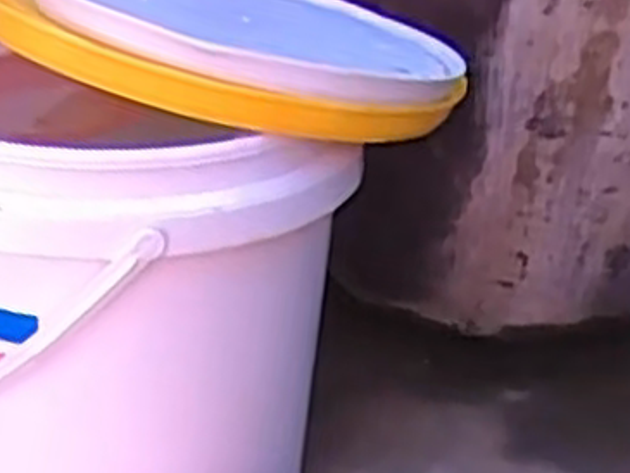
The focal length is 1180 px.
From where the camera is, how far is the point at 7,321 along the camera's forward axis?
63.5cm

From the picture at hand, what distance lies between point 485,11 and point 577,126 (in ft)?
0.36

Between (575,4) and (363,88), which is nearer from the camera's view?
(363,88)

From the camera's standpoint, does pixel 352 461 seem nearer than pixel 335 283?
Yes

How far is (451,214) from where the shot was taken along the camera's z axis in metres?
0.96

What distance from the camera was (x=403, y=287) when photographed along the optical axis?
3.507 ft

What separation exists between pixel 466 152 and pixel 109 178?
1.293 ft

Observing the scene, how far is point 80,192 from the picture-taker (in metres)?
0.58

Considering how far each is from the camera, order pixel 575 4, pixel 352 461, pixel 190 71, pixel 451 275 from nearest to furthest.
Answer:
pixel 190 71
pixel 575 4
pixel 352 461
pixel 451 275

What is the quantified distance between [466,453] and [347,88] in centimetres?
42.6

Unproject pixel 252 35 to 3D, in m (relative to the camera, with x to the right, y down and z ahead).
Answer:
(-0.037, -0.118, 0.698)

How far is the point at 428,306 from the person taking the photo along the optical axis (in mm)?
1081

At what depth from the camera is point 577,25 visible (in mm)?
813

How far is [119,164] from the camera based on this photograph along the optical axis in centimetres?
58.4

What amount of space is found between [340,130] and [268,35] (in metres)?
0.10

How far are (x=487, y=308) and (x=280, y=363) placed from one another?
0.38 meters

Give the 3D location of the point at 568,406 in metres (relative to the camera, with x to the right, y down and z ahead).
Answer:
(0.215, 0.145, 1.017)

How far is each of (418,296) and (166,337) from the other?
440mm

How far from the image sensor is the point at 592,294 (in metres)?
1.02

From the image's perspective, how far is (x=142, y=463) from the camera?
70.8 cm

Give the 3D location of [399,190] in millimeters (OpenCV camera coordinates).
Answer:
(66, -36, 944)

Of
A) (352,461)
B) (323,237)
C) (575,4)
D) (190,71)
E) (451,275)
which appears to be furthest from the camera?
(451,275)

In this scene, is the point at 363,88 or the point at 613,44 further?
the point at 613,44
